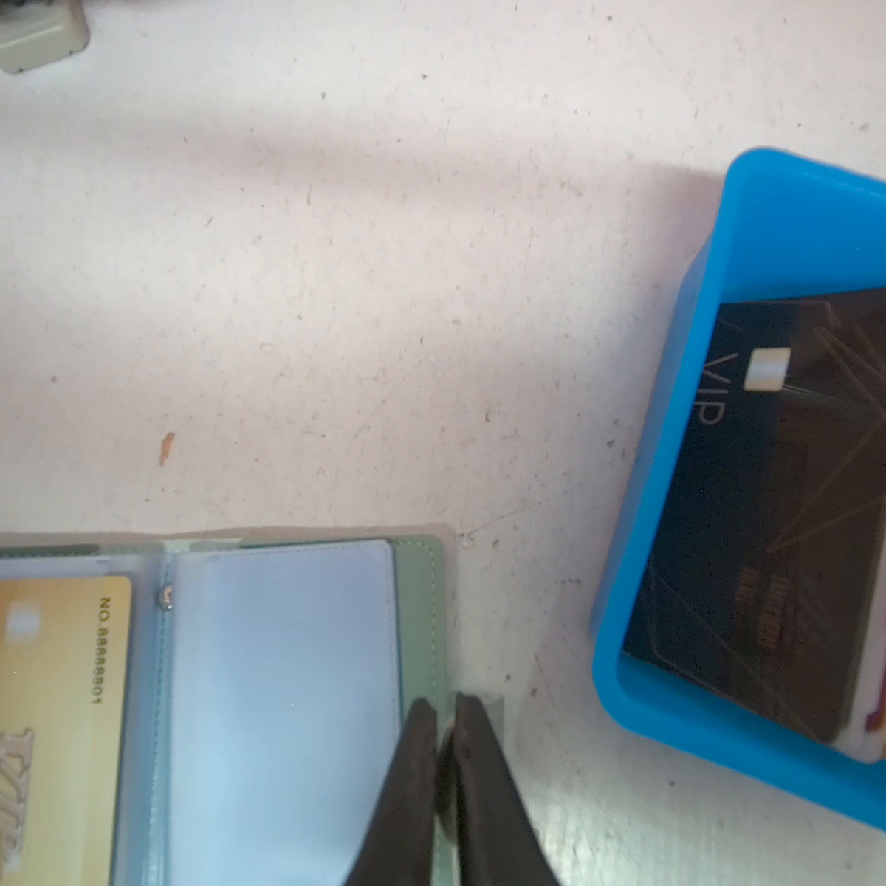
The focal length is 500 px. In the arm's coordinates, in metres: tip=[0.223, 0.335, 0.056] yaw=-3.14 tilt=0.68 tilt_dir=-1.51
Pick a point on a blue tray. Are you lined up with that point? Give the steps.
Blue tray: at (833, 214)
Spot straight below the gripper: (440, 676)
Gap right in the image ~ 0.100 m
Gap up in the image ~ 0.108 m
Image right, in the arm's axes = (cos(yaw), sin(yaw)) = (cos(-3.14), sin(-3.14)) = (-1.000, -0.002)
Image up, in the arm's axes = (-sin(yaw), cos(yaw)) = (0.002, -1.000)
Move = gap right * image right + gap up * image up = 0.100 * (-1.000, -0.002) + 0.108 * (0.002, -1.000) = (-0.100, -0.108) m
New position = tip + move = (0.223, 0.335) + (-0.100, -0.108) = (0.123, 0.227) m
Length of the move = sqrt((-0.100)**2 + (-0.108)**2) = 0.147 m
Lined up (within 0.02 m)? 0.147 >= 0.02, so no
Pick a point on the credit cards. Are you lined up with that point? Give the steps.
Credit cards: at (795, 498)
Spot straight below the gripper: (440, 676)
Gap right in the image ~ 0.082 m
Gap up in the image ~ 0.041 m
Image right, in the arm's axes = (cos(yaw), sin(yaw)) = (cos(-3.14), sin(-3.14)) = (-1.000, -0.002)
Image up, in the arm's axes = (-sin(yaw), cos(yaw)) = (0.002, -1.000)
Move = gap right * image right + gap up * image up = 0.082 * (-1.000, -0.002) + 0.041 * (0.002, -1.000) = (-0.082, -0.041) m
New position = tip + move = (0.223, 0.335) + (-0.082, -0.041) = (0.141, 0.294) m
Length of the move = sqrt((-0.082)**2 + (-0.041)**2) = 0.092 m
Lined up (within 0.02 m)? 0.092 >= 0.02, so no
